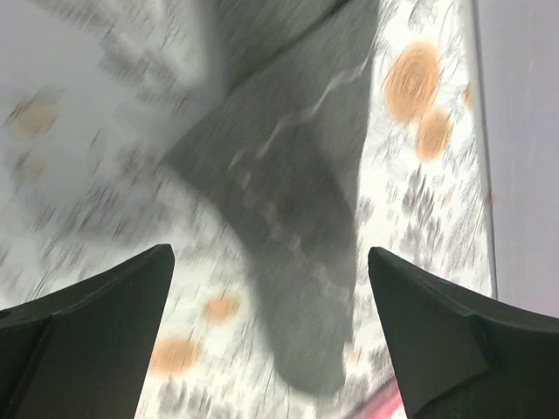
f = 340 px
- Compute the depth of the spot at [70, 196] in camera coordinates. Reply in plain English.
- The depth of the spot at [70, 196] is 13.4 centimeters.
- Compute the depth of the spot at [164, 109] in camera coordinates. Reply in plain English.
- The depth of the spot at [164, 109] is 13.5 centimeters.
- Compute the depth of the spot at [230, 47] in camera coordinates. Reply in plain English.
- The depth of the spot at [230, 47] is 13.5 centimeters.
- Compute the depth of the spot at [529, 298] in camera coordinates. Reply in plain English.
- The depth of the spot at [529, 298] is 32.8 centimeters.
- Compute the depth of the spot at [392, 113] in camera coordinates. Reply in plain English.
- The depth of the spot at [392, 113] is 18.6 centimeters.
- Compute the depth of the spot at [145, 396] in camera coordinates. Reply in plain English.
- The depth of the spot at [145, 396] is 19.7 centimeters.
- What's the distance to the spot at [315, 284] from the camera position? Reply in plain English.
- From the lens, the spot at [315, 284] is about 21.9 centimeters away.
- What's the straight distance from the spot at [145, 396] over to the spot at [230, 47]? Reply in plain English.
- From the spot at [145, 396] to the spot at [230, 47] it is 19.2 centimeters.
